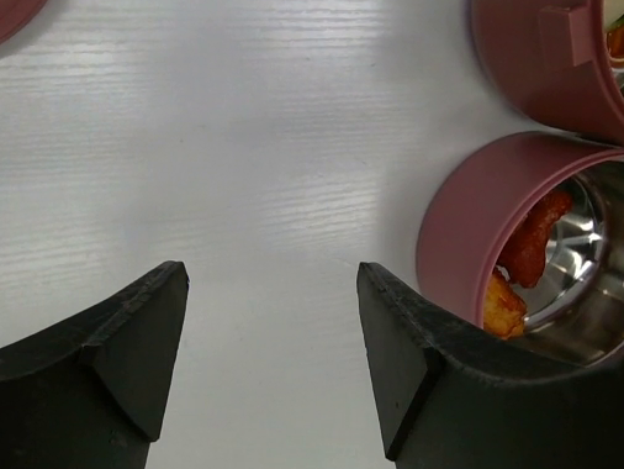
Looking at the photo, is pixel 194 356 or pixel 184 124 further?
pixel 194 356

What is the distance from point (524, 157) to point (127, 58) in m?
0.208

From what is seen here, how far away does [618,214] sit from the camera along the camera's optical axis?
1.003 ft

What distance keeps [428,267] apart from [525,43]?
132 mm

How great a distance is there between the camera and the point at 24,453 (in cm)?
6.1

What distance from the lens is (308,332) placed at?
301mm

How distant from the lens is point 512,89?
10.07 inches

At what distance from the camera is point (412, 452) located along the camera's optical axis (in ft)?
0.296

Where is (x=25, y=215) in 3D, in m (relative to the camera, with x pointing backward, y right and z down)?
(-0.232, -0.143, -0.009)

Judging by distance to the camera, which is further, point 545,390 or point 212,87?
point 212,87

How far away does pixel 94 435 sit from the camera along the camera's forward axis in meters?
0.079

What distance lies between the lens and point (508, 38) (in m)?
0.230

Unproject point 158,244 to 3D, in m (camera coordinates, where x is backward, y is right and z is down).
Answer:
(-0.256, -0.083, 0.006)

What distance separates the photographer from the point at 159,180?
0.805 ft

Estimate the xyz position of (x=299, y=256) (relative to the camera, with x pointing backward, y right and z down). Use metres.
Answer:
(-0.282, -0.008, 0.012)

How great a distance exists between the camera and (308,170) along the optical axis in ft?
0.875

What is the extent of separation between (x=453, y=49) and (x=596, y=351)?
203 millimetres

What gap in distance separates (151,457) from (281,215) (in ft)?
0.568

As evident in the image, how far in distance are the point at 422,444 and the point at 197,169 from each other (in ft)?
0.644

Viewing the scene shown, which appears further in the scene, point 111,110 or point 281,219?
point 281,219

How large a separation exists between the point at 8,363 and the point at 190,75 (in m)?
0.189

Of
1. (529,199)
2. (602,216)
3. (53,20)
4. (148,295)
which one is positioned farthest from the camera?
(602,216)

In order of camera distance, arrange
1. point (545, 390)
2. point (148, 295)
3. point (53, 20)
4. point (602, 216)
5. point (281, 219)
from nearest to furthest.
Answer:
point (545, 390), point (148, 295), point (53, 20), point (281, 219), point (602, 216)
